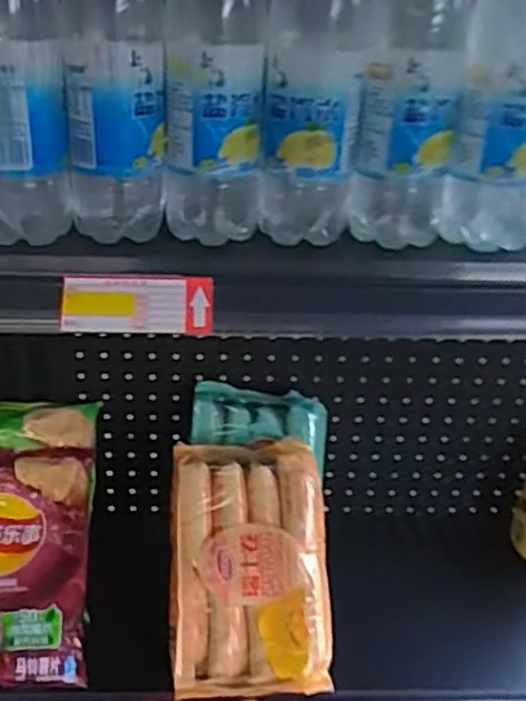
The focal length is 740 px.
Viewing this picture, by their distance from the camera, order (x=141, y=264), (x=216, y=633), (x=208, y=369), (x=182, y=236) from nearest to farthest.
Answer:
(x=141, y=264)
(x=182, y=236)
(x=216, y=633)
(x=208, y=369)

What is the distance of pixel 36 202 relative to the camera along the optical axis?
49.8 centimetres

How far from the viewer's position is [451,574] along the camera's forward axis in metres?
0.847

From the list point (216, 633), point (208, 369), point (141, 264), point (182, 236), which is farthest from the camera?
point (208, 369)

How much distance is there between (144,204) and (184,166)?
5.2cm

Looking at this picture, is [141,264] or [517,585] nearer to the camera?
[141,264]

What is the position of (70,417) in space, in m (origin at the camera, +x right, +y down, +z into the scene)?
(-0.196, 0.068, 0.751)

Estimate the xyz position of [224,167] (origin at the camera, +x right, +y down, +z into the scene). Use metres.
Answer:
(-0.026, -0.123, 0.497)

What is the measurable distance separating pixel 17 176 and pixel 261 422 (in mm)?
365

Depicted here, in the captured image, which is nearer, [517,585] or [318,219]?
[318,219]

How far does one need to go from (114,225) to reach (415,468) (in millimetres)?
484

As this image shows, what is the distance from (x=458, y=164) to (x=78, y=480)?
1.477ft

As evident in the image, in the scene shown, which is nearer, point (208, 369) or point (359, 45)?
point (359, 45)

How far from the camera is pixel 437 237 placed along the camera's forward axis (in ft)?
1.800

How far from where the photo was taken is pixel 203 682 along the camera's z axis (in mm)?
635

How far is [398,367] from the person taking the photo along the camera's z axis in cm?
78.9

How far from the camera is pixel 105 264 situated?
1.524ft

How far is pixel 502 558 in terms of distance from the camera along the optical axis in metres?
0.834

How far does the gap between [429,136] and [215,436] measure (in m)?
0.374

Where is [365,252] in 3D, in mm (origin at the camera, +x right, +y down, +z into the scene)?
(71, -68, 522)

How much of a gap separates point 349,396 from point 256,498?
177mm

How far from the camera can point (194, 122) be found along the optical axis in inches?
19.29

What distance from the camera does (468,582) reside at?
0.839m
